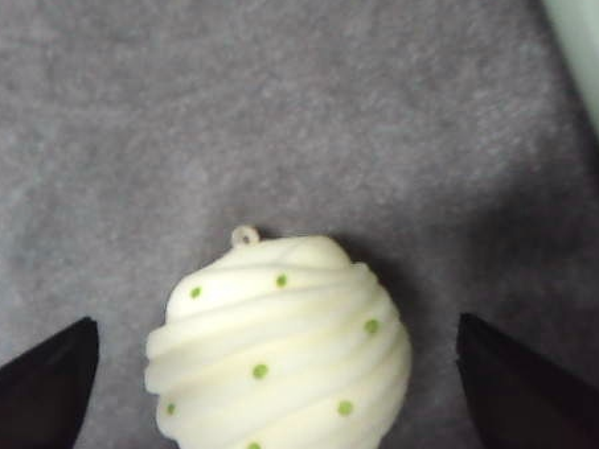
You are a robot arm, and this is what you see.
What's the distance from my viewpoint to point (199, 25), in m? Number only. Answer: 0.143
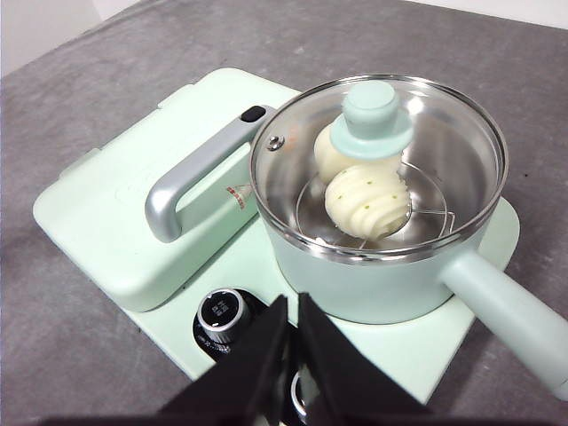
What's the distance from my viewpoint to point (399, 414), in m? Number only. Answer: 0.066
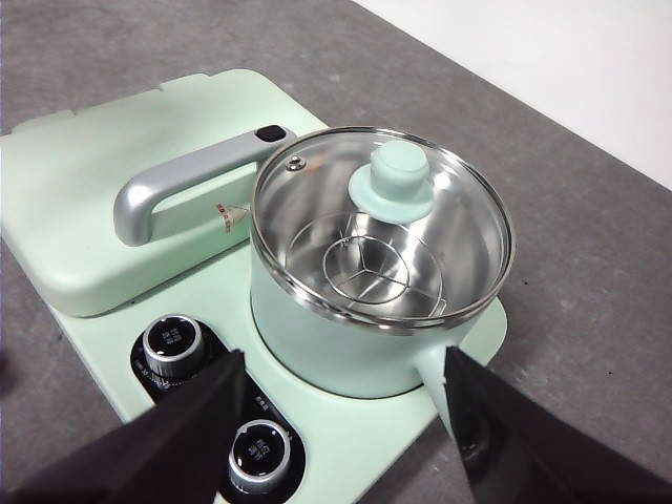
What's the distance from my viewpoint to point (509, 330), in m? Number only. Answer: 0.418
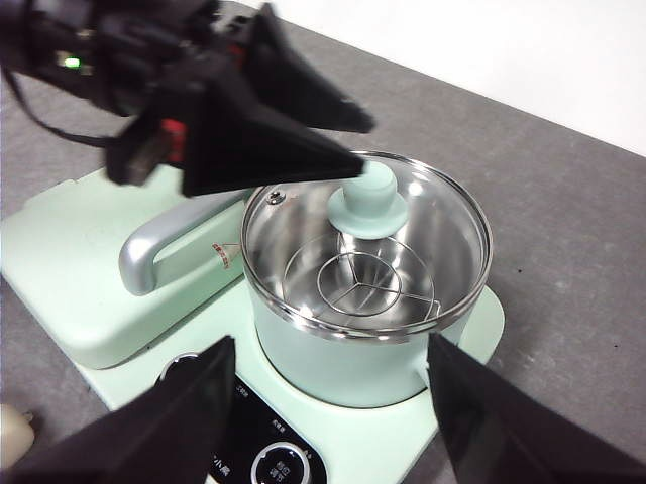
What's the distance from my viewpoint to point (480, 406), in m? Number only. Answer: 0.087
